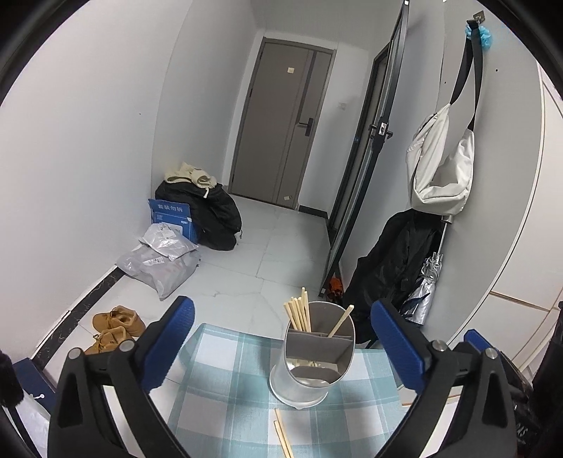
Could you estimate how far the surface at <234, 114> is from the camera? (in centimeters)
210.3 centimeters
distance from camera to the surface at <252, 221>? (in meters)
2.004 meters
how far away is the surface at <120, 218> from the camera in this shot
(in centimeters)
88.8 centimeters
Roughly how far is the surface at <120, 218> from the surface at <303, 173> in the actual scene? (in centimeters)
196.7 centimeters
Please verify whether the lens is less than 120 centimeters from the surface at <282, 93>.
No
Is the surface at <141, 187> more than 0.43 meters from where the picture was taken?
Yes
